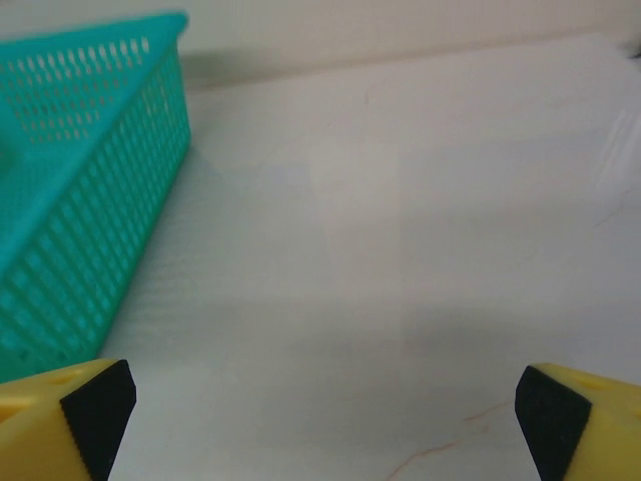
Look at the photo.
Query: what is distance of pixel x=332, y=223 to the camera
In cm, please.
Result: Close to 27.8 cm.
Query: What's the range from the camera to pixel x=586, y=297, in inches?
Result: Looks like 8.2 in.
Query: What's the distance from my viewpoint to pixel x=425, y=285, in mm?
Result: Depth: 231 mm.
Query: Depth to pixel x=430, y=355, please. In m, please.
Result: About 0.202 m.
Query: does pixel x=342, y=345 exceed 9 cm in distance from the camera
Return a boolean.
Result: true
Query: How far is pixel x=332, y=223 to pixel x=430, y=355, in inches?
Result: I'd say 4.5 in.
